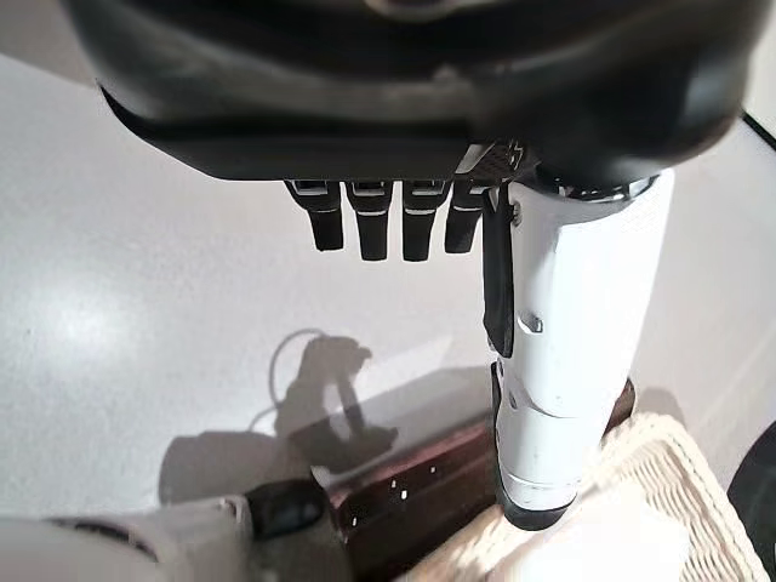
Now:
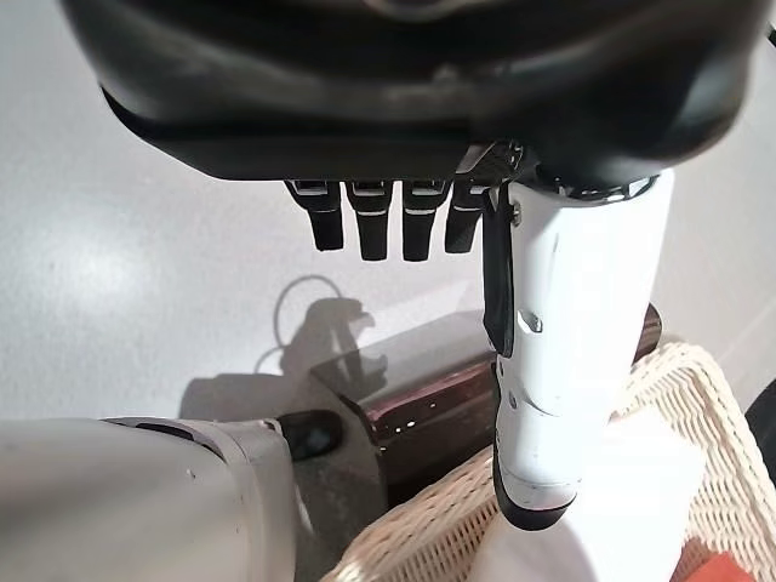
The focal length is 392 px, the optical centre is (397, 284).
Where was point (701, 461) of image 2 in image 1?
[684, 532]
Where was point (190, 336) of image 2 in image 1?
[166, 403]
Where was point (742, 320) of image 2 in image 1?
[724, 374]
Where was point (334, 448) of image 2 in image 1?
[312, 522]
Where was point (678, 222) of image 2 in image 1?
[652, 278]
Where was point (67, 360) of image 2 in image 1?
[34, 431]
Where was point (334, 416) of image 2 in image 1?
[313, 486]
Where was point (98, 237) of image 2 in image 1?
[79, 302]
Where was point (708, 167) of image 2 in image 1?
[677, 226]
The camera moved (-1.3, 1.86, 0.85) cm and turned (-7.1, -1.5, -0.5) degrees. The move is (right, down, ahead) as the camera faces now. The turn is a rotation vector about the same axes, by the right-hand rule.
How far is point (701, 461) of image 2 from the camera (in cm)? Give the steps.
Same point in image 1: (684, 532)
Lens distortion: small
Without the rotation = (684, 532) rotated by (7.1, 1.5, 0.5) degrees = (678, 475)
Parallax in x = 678 − 701 = -23 px
Pixels from centre = 678 − 397 = 281 px
Depth = (focal length × move right − pixels from centre × move ahead) ÷ parallax = (392 × (-1.3) − 281 × 0.85) ÷ (-23) = (-509.6 − 238.85) ÷ (-23) = -748.45 ÷ (-23) = 32.5 cm
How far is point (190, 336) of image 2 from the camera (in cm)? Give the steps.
Same point in image 1: (166, 403)
Lens distortion: small
Without the rotation = (166, 403) rotated by (7.1, 1.5, 0.5) degrees = (185, 348)
Parallax in y = 348 − 336 = 12 px
Pixels from centre = 348 − 284 = 64 px
Depth = (focal length × move down − pixels from centre × move ahead) ÷ parallax = (392 × 1.86 − 64 × 0.85) ÷ 12 = (729.12 − 54.4) ÷ 12 = 674.72 ÷ 12 = 56.2 cm
